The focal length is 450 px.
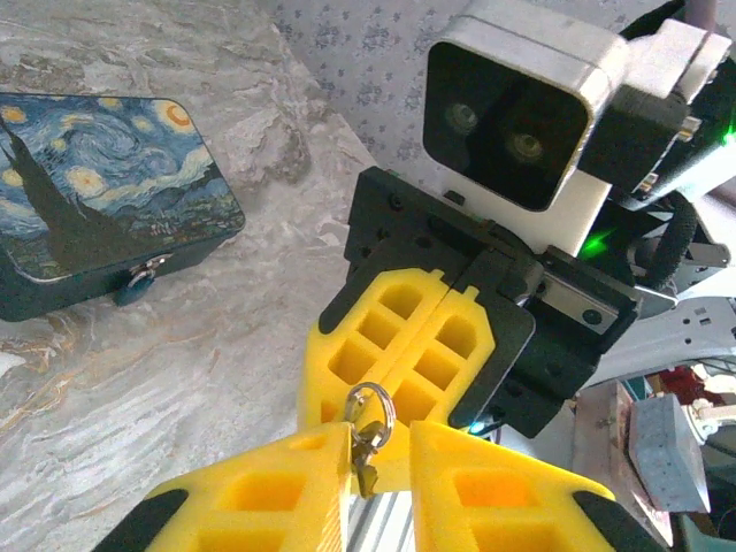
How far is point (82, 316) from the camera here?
1.090 ft

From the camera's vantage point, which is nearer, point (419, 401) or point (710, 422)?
point (419, 401)

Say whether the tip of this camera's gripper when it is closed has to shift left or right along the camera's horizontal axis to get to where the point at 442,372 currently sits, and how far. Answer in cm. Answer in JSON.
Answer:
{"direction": "right", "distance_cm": 1.8}

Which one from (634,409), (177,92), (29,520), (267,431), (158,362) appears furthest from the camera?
(634,409)

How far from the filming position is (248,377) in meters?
0.41

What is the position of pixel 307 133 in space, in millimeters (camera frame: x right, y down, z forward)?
(-94, -203, 642)

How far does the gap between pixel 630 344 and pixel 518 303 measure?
384 millimetres

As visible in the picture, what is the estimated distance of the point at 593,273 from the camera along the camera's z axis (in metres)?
0.15

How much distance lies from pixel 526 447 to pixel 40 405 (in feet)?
2.14

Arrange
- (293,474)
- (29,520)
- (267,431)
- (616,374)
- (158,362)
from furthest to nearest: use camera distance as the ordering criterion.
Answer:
(616,374) > (267,431) > (158,362) > (29,520) > (293,474)

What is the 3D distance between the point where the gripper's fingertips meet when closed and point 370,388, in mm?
20

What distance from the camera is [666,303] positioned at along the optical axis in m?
0.24

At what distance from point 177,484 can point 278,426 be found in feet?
1.21

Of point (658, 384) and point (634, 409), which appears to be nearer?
point (634, 409)

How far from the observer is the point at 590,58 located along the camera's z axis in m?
0.10

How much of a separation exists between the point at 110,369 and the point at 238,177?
256 mm

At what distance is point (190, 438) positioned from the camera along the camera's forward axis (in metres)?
0.35

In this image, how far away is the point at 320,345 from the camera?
0.407 ft

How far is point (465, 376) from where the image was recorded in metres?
0.12

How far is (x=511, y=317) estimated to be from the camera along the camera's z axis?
129 mm

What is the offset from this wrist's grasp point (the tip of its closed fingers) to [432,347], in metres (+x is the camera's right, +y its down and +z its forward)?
(0.015, -0.016, 0.031)

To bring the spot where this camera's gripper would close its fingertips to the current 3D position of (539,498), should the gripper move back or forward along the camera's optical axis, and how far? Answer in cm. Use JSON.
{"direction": "back", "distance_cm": 3.0}

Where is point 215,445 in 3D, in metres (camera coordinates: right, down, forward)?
(-0.129, 0.138, 0.366)

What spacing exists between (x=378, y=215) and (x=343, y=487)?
0.10m

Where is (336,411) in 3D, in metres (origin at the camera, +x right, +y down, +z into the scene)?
(-0.010, 0.034, 0.115)

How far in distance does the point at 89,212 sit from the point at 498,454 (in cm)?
30.9

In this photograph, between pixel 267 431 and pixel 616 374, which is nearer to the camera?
pixel 267 431
